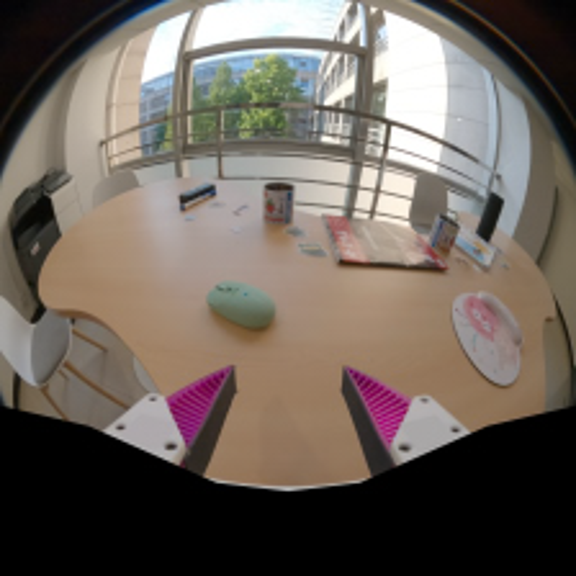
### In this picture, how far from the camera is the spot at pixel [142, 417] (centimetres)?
The spot at pixel [142, 417] is at a depth of 7.3 cm.

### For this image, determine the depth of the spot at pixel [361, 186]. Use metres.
From the viewpoint of this photo, the spot at pixel [361, 186] is 1.684 m away.

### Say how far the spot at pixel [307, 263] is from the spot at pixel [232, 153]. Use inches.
In the real scene, the spot at pixel [307, 263] and the spot at pixel [232, 153] are separated by 64.4 in, point to point.

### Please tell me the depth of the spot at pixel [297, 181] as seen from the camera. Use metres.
In this image, the depth of the spot at pixel [297, 181] is roughly 1.714 m.

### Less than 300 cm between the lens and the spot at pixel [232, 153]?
Yes.

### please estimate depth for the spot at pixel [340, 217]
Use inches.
In camera coordinates, the spot at pixel [340, 217] has a depth of 21.7 in.

